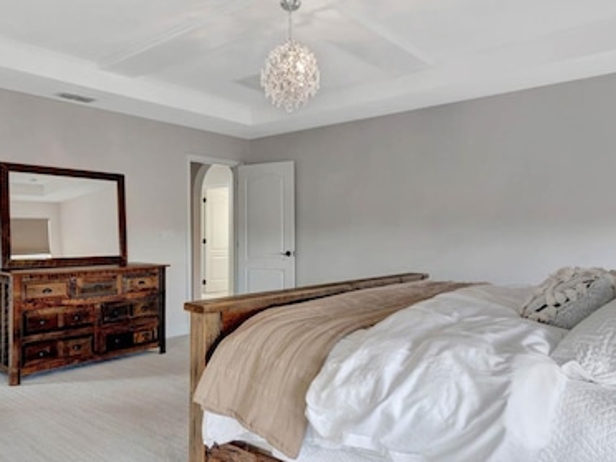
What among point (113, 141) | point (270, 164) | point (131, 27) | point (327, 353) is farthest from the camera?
point (270, 164)

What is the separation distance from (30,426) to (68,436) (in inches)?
12.5

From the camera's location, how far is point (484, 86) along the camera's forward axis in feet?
14.7

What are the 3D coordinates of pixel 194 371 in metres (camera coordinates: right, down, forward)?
(-0.46, 0.57, 2.00)

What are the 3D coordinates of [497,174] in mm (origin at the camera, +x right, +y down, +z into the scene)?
(1650, -485, 4702)

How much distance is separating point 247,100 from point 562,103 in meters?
2.92

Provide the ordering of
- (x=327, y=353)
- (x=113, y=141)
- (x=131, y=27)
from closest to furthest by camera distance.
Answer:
(x=327, y=353), (x=131, y=27), (x=113, y=141)

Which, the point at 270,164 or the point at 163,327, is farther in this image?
the point at 270,164

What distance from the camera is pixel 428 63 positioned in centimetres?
434

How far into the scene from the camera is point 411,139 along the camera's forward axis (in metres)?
5.17

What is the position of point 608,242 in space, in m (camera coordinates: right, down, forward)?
(2.33, 0.10, 4.22)

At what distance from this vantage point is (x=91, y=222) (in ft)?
15.5

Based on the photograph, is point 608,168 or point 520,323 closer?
point 520,323

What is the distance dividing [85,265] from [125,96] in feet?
5.22

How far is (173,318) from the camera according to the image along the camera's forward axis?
5524mm

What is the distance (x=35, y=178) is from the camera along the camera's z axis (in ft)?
14.3

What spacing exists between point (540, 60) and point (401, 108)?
4.46 feet

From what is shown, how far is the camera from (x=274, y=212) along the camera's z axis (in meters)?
6.13

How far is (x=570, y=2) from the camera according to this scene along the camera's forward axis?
3428mm

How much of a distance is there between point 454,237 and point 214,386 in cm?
355

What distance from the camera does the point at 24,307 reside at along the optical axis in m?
3.74

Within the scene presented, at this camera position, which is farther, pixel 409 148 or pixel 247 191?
pixel 247 191

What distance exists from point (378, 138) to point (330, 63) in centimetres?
125
